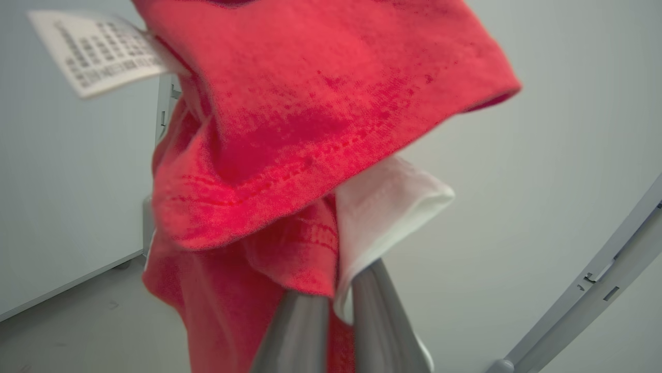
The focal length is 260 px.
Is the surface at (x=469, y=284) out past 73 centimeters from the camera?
no

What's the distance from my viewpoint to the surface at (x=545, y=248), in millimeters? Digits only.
481

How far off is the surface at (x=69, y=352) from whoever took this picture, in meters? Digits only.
0.491

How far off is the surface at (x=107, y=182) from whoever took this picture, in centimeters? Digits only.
52.8

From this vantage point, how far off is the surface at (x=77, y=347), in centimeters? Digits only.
50.5

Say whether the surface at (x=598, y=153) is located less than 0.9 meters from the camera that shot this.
yes

